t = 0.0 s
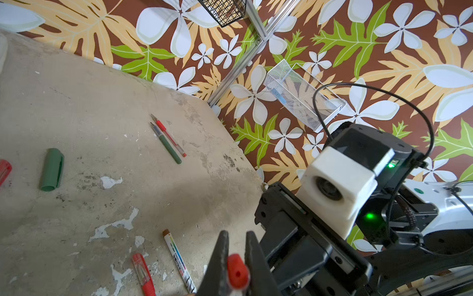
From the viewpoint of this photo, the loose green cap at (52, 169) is 21.4 cm away.
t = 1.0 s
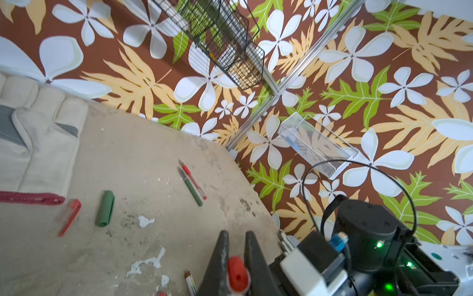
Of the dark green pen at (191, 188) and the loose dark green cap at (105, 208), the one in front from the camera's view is the loose dark green cap.
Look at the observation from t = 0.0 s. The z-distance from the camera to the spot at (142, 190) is 29.6 cm.
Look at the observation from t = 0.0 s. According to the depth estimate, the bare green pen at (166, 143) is 40.7 cm from the camera.
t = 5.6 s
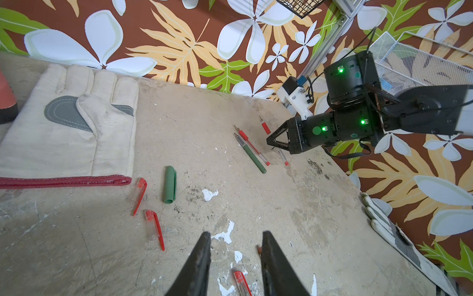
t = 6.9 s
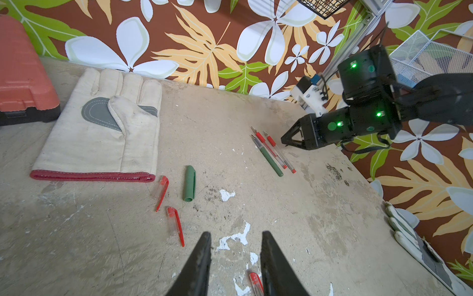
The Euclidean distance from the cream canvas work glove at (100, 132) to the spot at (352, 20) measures 81.7 cm.
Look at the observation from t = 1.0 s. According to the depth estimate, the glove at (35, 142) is 25.2 cm from the camera.
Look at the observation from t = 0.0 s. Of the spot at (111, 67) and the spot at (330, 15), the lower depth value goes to the spot at (111, 67).
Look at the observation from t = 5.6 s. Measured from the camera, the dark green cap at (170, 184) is 25.8 cm away.
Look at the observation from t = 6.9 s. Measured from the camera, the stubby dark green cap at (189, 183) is 26.7 cm away.
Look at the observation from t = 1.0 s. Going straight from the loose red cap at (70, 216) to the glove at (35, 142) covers 12.0 cm.
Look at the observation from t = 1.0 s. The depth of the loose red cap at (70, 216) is 23.6 cm.
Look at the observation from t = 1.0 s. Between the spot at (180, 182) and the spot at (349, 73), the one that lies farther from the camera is the spot at (349, 73).
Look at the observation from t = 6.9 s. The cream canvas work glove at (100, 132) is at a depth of 25.6 cm.
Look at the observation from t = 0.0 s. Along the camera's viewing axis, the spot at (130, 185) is 28.6 cm out.
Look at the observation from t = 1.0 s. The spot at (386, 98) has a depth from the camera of 64.1 cm.
